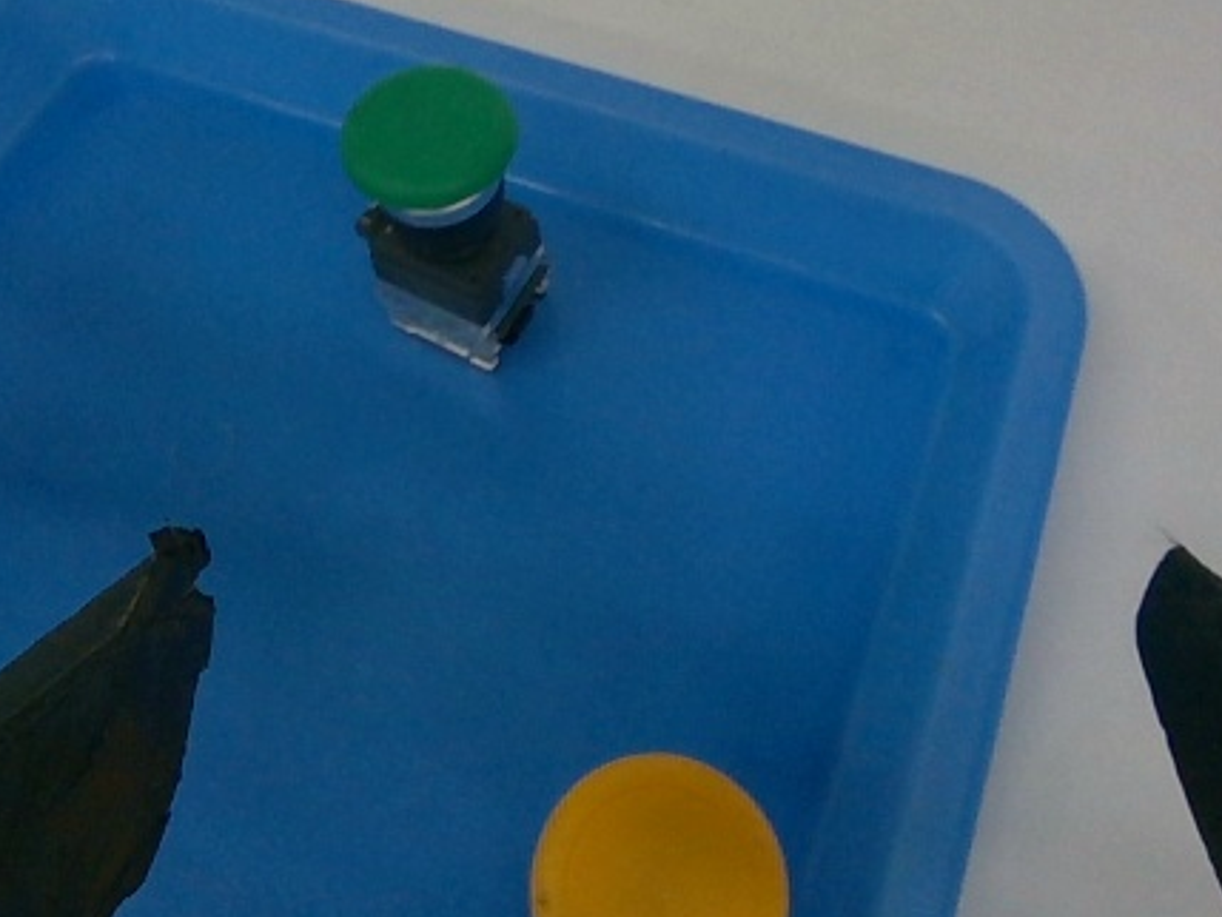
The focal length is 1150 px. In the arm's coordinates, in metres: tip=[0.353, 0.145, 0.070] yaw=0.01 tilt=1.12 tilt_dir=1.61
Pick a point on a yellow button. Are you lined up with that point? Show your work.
Yellow button: pixel (659, 872)
Spot straight below the gripper: (668, 806)
Offset right in the image ~ -0.002 m
Offset up in the image ~ -0.009 m
Image right, in the arm's axes = (cos(yaw), sin(yaw)) = (cos(0.01), sin(0.01)) = (1.000, 0.010)
Image up, in the arm's axes = (-sin(yaw), cos(yaw)) = (-0.010, 1.000)
Move = offset right * image right + offset up * image up = -0.002 * (1.000, 0.010) + (-0.009) * (-0.010, 1.000) = (-0.002, -0.009) m
Target = tip + move = (0.353, 0.145) + (-0.002, -0.009) = (0.351, 0.136) m
Distance to move = sqrt((-0.002)**2 + (-0.009)**2) = 0.009 m
Lined up (within 0.02 m)? 0.009 < 0.02, so yes
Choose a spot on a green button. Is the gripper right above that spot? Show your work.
Green button: pixel (428, 138)
Spot straight below the gripper: (668, 806)
Offset right in the image ~ -0.048 m
Offset up in the image ~ 0.134 m
Image right, in the arm's axes = (cos(yaw), sin(yaw)) = (cos(0.01), sin(0.01)) = (1.000, 0.010)
Image up, in the arm's axes = (-sin(yaw), cos(yaw)) = (-0.010, 1.000)
Move = offset right * image right + offset up * image up = -0.048 * (1.000, 0.010) + 0.134 * (-0.010, 1.000) = (-0.049, 0.134) m
Target = tip + move = (0.353, 0.145) + (-0.049, 0.134) = (0.304, 0.279) m
Distance to move = sqrt((-0.049)**2 + 0.134**2) = 0.143 m
Lined up (within 0.02 m)? 0.143 >= 0.02, so no
